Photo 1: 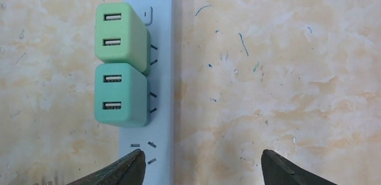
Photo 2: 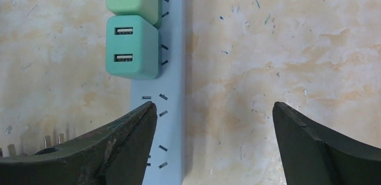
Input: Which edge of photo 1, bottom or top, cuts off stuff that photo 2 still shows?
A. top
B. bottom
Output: B
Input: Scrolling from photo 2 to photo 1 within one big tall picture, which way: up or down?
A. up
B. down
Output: A
